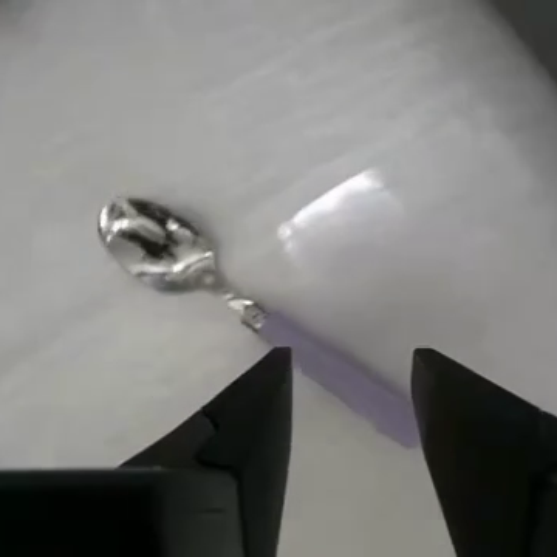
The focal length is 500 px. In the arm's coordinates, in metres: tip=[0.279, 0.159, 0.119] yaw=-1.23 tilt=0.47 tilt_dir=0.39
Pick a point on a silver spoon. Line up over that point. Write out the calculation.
Silver spoon: pixel (166, 254)
Going straight down, the gripper lands at: (337, 358)
Error right in the picture ≈ -0.071 m
Error up in the picture ≈ 0.044 m
Picture right, in the arm's axes = (cos(yaw), sin(yaw)) = (cos(-1.23), sin(-1.23)) = (0.334, -0.942)
Picture up, in the arm's axes = (-sin(yaw), cos(yaw)) = (0.942, 0.334)
Move = error right × picture right + error up × picture up = -0.071 × (0.334, -0.942) + 0.044 × (0.942, 0.334) = (0.018, 0.082) m
Goal = tip + move = (0.279, 0.159) + (0.018, 0.082) = (0.297, 0.241) m
Length of the move = √(0.018² + 0.082²) = 0.084 m
Lined up already (within 0.02 m)? 0.084 ≥ 0.02, so no
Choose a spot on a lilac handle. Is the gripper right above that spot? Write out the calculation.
Lilac handle: pixel (344, 378)
Going straight down, the gripper lands at: (337, 358)
Error right in the picture ≈ 0.002 m
Error up in the picture ≈ -0.008 m
Picture right, in the arm's axes = (cos(yaw), sin(yaw)) = (cos(-1.23), sin(-1.23)) = (0.334, -0.942)
Picture up, in the arm's axes = (-sin(yaw), cos(yaw)) = (0.942, 0.334)
Move = error right × picture right + error up × picture up = 0.002 × (0.334, -0.942) + (-0.008) × (0.942, 0.334) = (-0.007, -0.005) m
Goal = tip + move = (0.279, 0.159) + (-0.007, -0.005) = (0.272, 0.154) m
Length of the move = √((-0.007)² + (-0.005)²) = 0.009 m
Lined up (within 0.02 m)? 0.009 < 0.02, so yes
